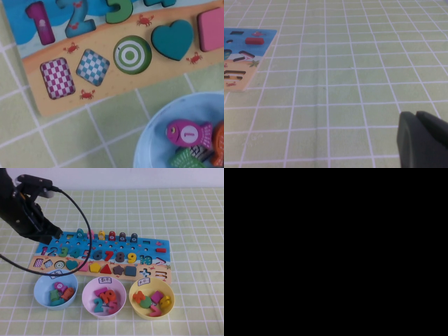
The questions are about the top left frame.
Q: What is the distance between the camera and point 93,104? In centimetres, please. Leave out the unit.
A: 28.5
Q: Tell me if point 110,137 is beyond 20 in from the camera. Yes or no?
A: No.
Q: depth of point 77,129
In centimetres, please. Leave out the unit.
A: 28.6
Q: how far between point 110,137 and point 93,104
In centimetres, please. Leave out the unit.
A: 3.2
